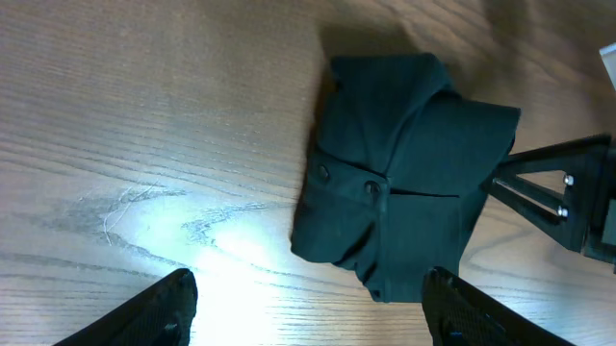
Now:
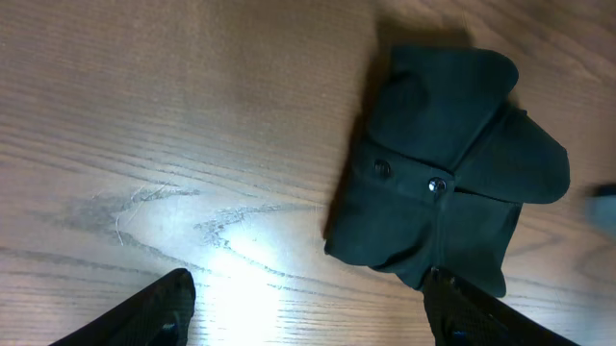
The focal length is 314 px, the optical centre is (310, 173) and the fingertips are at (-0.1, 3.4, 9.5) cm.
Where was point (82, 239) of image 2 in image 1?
[70, 241]
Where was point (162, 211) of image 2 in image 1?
[149, 212]
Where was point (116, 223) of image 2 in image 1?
[104, 224]
